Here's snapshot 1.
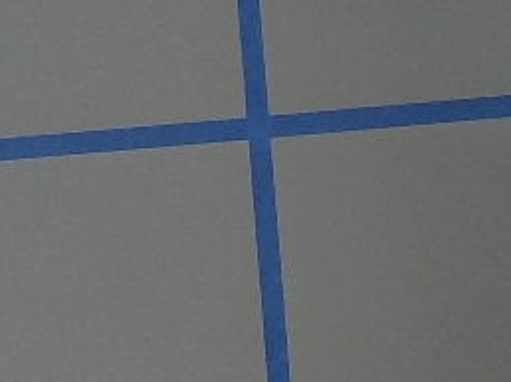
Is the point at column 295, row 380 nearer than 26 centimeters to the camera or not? No.
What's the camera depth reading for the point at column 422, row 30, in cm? 41.2
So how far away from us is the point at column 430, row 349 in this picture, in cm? 39.9
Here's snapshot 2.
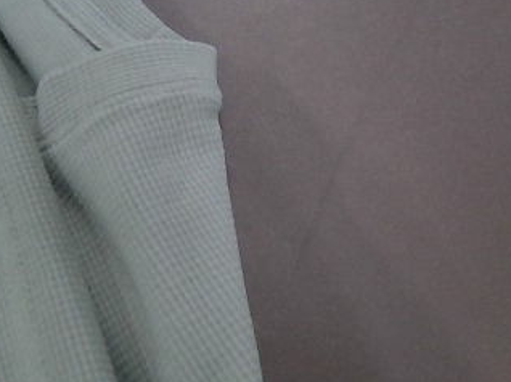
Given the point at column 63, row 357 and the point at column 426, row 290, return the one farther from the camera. point at column 426, row 290
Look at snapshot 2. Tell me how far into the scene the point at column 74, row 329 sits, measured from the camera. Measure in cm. 18.9
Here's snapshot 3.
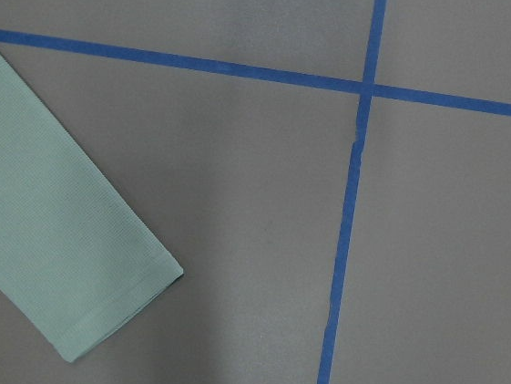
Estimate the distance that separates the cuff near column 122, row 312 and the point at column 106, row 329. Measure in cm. 2.0
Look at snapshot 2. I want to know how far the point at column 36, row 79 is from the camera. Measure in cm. 23.8
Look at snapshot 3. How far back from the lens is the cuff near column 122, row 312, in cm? 35.5
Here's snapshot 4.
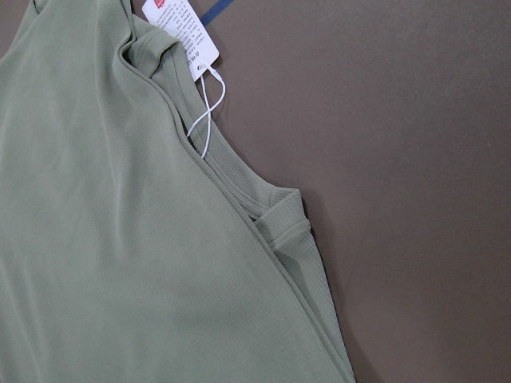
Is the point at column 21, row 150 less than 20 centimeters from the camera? No.
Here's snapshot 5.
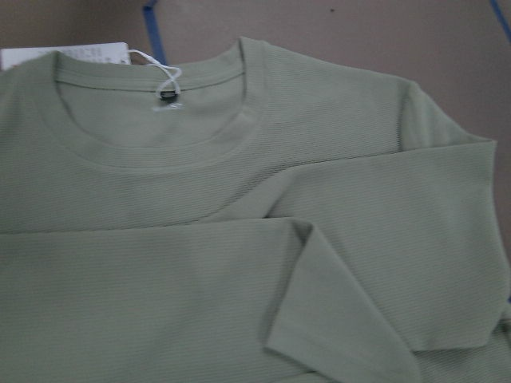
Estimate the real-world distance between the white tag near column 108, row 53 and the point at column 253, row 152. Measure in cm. 15.3
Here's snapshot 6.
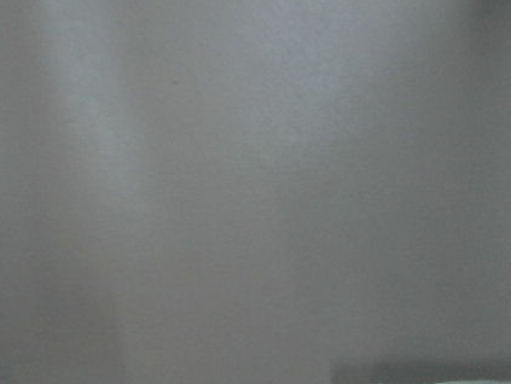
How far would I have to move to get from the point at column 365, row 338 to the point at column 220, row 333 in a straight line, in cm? 7.4
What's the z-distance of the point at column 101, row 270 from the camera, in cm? 27.6
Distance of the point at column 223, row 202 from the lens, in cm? 30.0
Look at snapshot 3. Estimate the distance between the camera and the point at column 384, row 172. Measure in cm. 35.1
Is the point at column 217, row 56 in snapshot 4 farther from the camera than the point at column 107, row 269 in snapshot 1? No.
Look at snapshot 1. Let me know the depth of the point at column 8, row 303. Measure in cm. 41.6
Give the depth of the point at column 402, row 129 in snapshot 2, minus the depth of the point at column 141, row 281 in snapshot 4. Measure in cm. -4.7
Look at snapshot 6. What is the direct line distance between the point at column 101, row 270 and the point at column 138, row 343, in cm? 4.1
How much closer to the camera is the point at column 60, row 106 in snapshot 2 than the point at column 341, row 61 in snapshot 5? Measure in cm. 15.1
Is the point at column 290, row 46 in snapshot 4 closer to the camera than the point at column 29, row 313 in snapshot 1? Yes.
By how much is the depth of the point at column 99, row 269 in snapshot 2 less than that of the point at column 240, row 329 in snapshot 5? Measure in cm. 7.1
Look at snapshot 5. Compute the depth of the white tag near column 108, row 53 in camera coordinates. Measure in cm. 32.4
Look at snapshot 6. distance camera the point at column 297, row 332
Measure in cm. 28.0
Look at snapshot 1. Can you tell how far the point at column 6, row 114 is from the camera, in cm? 42.4
